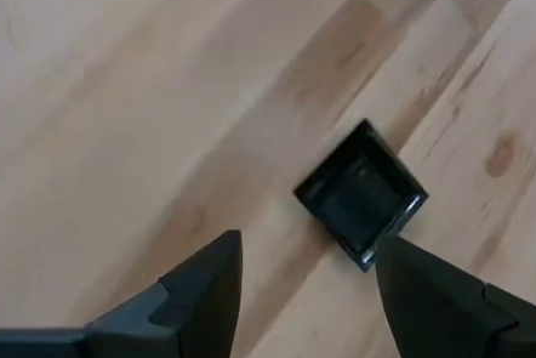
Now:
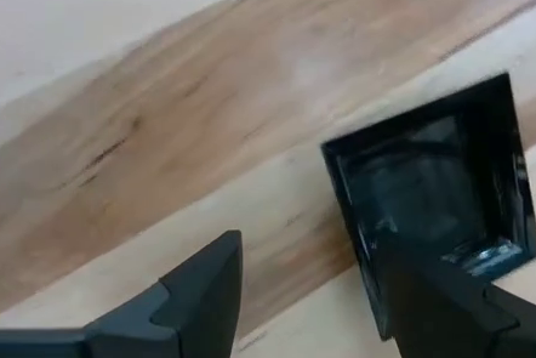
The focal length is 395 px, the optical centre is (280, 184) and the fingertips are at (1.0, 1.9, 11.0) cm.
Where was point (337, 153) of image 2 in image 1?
[300, 193]
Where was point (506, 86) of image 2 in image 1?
[368, 126]
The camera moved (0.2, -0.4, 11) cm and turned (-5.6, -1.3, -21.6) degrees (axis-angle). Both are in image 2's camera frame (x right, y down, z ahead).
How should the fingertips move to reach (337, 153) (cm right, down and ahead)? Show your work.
Match in image 1: (300, 193)
Lens distortion: small
Without the rotation = (300, 193) rotated by (5.6, 1.3, 21.6) degrees = (311, 164)
Parallax in x = 311 - 337 = -26 px
Pixels from centre = 311 - 280 = 31 px
Depth = (focal length * move right - pixels from centre * move ahead) / parallax = (395 * 0.2 - 31 * 11) / (-26) = (79 - 341) / (-26) = -262 / (-26) = 10.1 cm
Right of the camera = (x - centre x) * depth / focal length = (337 - 280) * 10.1 / 395 = 1.5 cm
Down from the camera = (y - centre y) * depth / focal length = (153 - 184) * 10.1 / 395 = -0.8 cm
Offset = (right, down, depth) - fingertips = (1.5, -0.8, 10.1) - (1.0, 1.9, 11.0) = (0.5, -2.7, -0.9) cm
Would the fingertips close on that exact spot? no
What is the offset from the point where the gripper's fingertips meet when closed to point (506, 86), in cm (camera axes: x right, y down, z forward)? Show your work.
Match in image 1: (368, 126)
Lens distortion: small
Without the rotation = (368, 126) rotated by (5.6, 1.3, 21.6) degrees = (401, 126)
Parallax in x = 401 - 506 = -105 px
Pixels from centre = 401 - 280 = 121 px
Depth = (focal length * move right - pixels from centre * move ahead) / parallax = (395 * 0.2 - 121 * 11) / (-105) = (79 - 1331) / (-105) = -1252 / (-105) = 11.9 cm
Right of the camera = (x - centre x) * depth / focal length = (506 - 280) * 11.9 / 395 = 6.8 cm
Down from the camera = (y - centre y) * depth / focal length = (86 - 184) * 11.9 / 395 = -3.0 cm
Offset = (right, down, depth) - fingertips = (6.8, -3.0, 11.9) - (1.0, 1.9, 11.0) = (5.8, -4.9, 0.9) cm
Would the fingertips close on that exact spot? no
